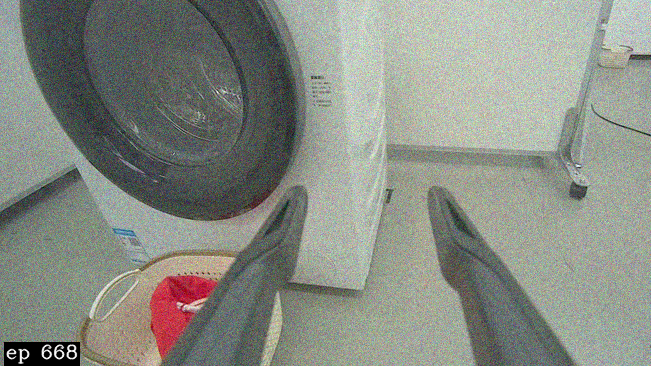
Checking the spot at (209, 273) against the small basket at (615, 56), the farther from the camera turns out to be the small basket at (615, 56).
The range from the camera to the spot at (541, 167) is 105.8 centimeters.
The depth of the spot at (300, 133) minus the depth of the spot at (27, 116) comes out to -67.9 centimeters.
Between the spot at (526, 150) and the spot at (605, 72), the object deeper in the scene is the spot at (605, 72).
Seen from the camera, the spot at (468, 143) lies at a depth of 104.4 centimeters.
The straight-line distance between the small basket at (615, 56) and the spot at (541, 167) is 191.2 centimeters.
